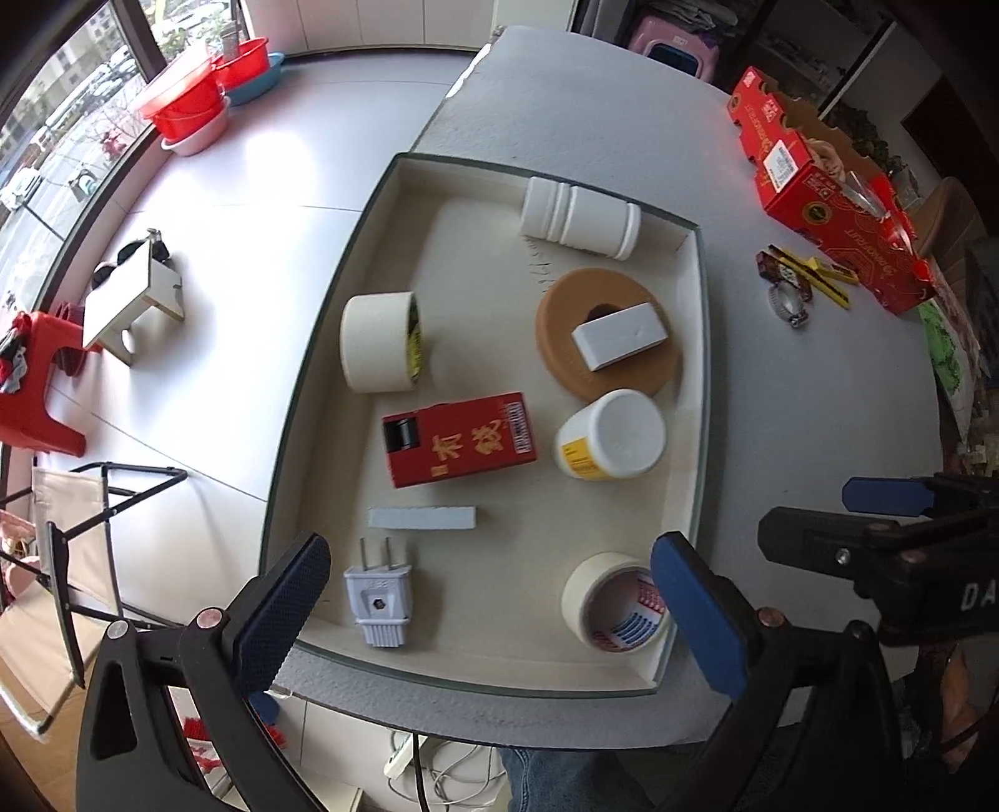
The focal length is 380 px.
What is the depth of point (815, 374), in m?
0.23
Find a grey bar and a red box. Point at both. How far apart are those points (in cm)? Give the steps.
Grey bar: pixel (422, 518), depth ≈ 16.1 cm
Red box: pixel (459, 438), depth ≈ 16.7 cm
Offset in the image plane ≈ 3.8 cm
Depth offset = 16.7 − 16.1 = 0.6 cm
Straight-line distance = √(offset in the image plane² + depth offset²) = √(3.8² + 0.6²) = 3.8 cm
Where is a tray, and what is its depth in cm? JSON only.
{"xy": [499, 614], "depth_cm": 17.8}
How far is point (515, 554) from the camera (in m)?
0.18
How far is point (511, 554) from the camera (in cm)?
18.4
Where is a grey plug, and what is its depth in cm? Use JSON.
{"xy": [378, 601], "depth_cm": 16.1}
